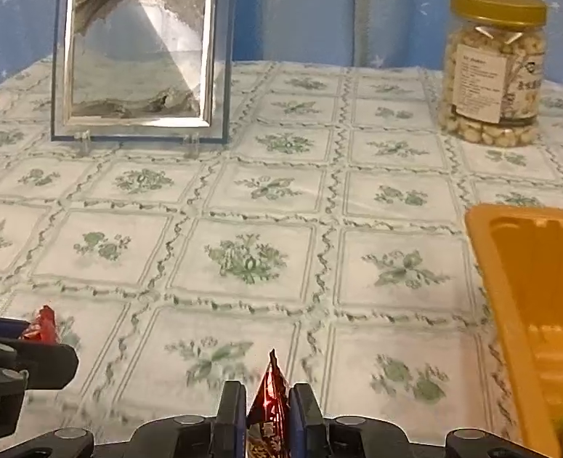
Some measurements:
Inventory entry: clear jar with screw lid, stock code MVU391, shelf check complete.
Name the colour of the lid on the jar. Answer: Gold or yellow
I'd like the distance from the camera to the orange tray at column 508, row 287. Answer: The distance from the camera to the orange tray at column 508, row 287 is 8.6 inches.
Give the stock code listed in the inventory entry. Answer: The stock code is MVU391.
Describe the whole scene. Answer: A robot gripper at the bottom of the view holds a small, shiny red packet above a table with a patterned cloth. A framed picture stands at the back left, a clear jar full of pale pieces is at the back right, and part of an orange tray is at the right edge. Blue fabric hangs in the background.
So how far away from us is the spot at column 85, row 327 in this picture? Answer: The depth of the spot at column 85, row 327 is 11.4 inches.
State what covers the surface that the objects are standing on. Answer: A white tablecloth with a green floral pattern
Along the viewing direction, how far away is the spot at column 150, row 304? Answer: The spot at column 150, row 304 sits 12.0 inches from the camera.
